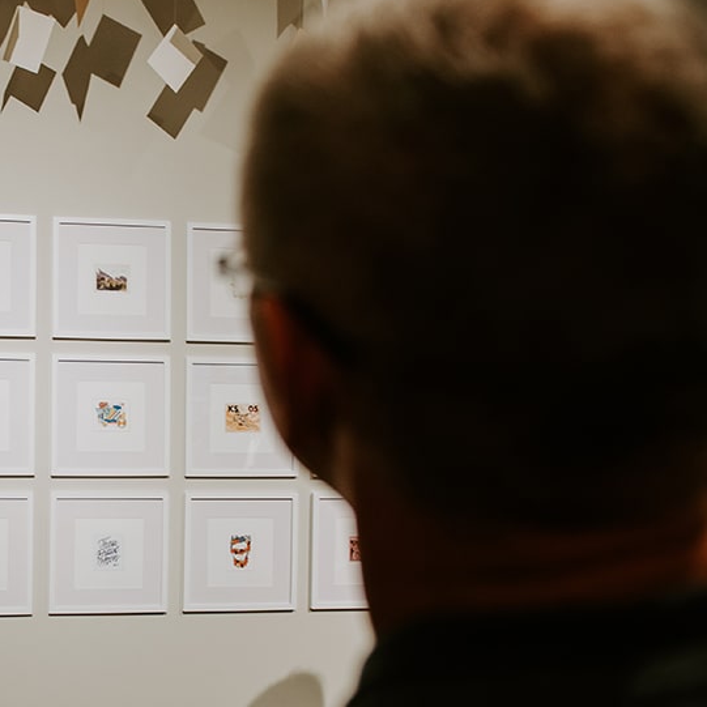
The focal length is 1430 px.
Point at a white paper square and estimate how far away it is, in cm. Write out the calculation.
Position in the image: (32, 38)
Opposite edges: (26, 69), (34, 11)
Apparent size = sqrt((34 - 26)^2 + (69 - 11)^2) = 59 px
Physical size ≈ 14.1 cm
Depth = focal length * physical size / apparent size = 1430 * 14.1 / 59 = 341.7 cm
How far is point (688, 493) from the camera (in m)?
1.669
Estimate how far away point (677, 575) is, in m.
1.668
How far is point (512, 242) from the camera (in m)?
1.634
